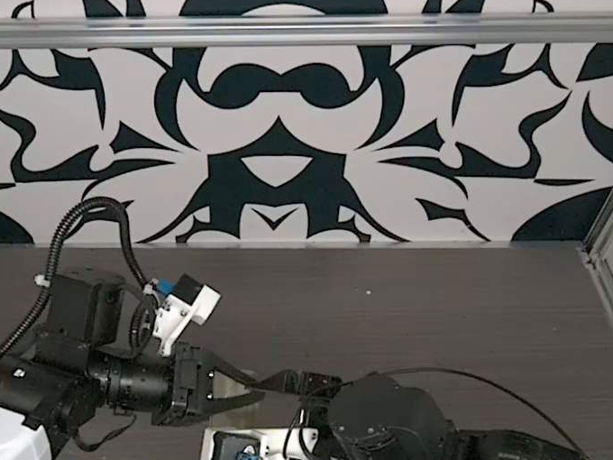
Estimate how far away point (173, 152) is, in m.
1.125
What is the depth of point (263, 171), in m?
1.162
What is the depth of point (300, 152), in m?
1.118
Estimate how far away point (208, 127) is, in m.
1.091
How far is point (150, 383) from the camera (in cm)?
63.3
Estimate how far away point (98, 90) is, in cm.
104.3
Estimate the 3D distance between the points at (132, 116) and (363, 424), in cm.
78.2
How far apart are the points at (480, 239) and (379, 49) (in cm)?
44.1
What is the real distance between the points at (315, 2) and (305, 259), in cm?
47.8
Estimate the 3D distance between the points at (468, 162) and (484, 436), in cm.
78.0
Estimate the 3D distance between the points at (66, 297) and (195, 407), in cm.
15.5
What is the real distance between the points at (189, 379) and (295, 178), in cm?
63.5
